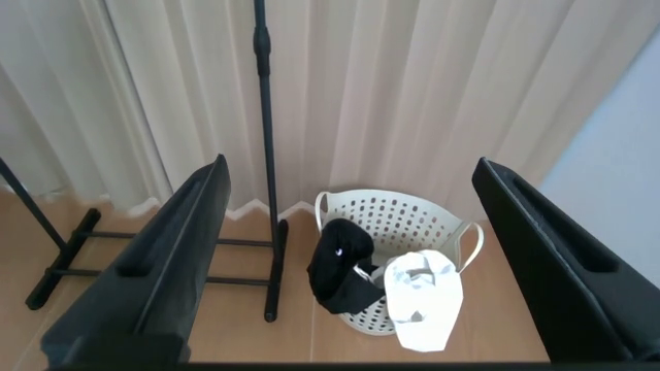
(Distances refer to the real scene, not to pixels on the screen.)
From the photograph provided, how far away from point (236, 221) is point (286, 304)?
425 millimetres

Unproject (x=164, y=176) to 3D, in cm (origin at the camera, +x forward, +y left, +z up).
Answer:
(122.2, 59.9, 3.1)

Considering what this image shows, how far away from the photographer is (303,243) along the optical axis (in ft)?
4.328

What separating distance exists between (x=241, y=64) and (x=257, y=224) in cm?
64.4

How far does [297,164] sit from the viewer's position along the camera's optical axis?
1.235 m

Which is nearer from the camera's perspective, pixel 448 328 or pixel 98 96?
pixel 448 328

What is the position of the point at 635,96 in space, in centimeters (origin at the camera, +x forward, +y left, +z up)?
(92.1, -85.0, 24.6)

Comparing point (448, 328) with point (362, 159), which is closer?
point (448, 328)

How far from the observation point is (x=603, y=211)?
100.1cm

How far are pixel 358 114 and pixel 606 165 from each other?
0.765 metres

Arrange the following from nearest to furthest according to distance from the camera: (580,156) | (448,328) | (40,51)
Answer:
(448,328) < (40,51) < (580,156)

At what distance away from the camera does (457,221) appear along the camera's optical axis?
3.269ft

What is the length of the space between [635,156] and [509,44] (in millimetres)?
464

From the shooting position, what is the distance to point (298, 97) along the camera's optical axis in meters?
1.041

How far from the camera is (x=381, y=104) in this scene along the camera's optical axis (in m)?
1.057

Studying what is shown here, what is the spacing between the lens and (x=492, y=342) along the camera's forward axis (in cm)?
110.4

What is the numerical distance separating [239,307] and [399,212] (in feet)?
2.039

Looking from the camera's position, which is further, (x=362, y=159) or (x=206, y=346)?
(x=362, y=159)

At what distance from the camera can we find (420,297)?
0.808 metres

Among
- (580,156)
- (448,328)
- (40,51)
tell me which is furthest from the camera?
(580,156)

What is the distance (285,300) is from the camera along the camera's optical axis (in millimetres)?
1142

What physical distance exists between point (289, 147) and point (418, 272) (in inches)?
23.27

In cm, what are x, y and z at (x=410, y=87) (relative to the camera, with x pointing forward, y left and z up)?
(99.6, -24.5, 29.2)
